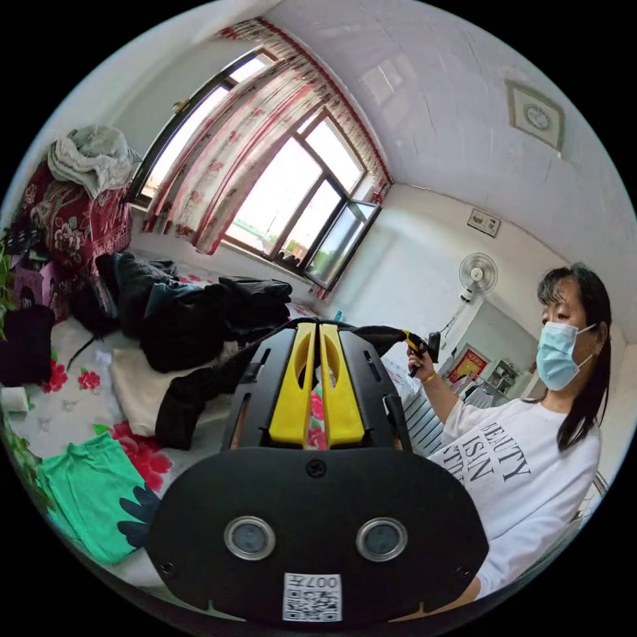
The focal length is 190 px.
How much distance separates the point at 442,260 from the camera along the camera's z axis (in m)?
2.067

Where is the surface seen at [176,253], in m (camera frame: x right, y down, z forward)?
(-1.361, -0.667, 1.374)

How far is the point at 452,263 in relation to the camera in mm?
1993

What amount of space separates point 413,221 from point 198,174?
106.64 inches

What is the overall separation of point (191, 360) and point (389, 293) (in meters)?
2.400

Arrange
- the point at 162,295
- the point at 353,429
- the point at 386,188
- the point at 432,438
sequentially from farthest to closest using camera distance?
the point at 386,188 → the point at 432,438 → the point at 162,295 → the point at 353,429

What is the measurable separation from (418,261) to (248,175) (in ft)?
7.435

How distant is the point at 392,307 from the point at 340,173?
2.078 m

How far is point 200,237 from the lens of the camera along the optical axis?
1.411 meters

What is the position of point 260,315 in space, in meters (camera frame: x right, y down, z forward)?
(-0.270, -0.038, 0.817)

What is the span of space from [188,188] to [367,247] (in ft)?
7.862

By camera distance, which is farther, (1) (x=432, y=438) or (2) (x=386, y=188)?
(2) (x=386, y=188)

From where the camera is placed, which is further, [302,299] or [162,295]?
[302,299]

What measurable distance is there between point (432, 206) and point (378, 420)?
3203 millimetres

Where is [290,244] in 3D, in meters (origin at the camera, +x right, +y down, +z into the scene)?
(-0.420, -1.110, 2.460)

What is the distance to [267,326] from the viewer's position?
2.944ft

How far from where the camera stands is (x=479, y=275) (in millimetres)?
1689

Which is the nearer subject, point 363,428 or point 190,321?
point 363,428

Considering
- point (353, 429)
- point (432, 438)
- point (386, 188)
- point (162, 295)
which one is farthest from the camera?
point (386, 188)

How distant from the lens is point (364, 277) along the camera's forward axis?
8.666ft

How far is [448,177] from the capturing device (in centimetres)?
167.6

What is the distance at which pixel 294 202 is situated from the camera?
2.069 meters

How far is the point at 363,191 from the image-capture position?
2447mm
